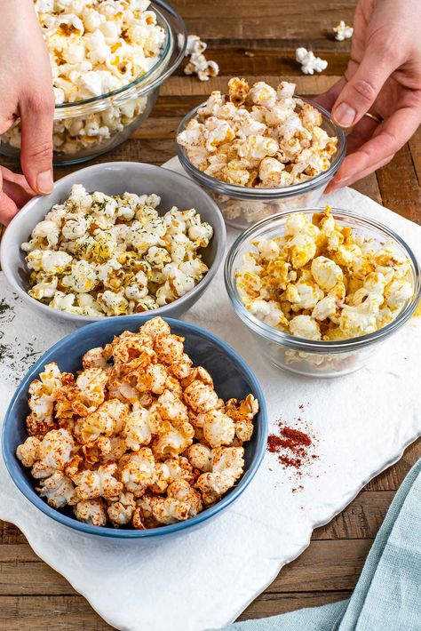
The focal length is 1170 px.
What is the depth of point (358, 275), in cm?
75.5
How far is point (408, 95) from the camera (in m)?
0.89
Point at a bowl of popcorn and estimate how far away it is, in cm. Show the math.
Pixel: (260, 150)
Edge pixels: (177, 145), (344, 155)
Apparent size = √((344 − 177)² + (155 − 145)²) = 167 px
Actual size ≈ 11.9 cm
Distance from the camera = focal length × actual size / apparent size = 1170 × 11.9 / 167 = 83.4 cm
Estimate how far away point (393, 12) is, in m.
0.84
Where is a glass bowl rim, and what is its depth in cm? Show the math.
Pixel: (263, 191)
Edge pixels: (186, 170), (341, 163)
Apparent size = √((341 − 186)² + (170 − 163)²) = 155 px
Actual size ≈ 10.9 cm
Distance from the camera = focal length × actual size / apparent size = 1170 × 10.9 / 155 = 82.3 cm
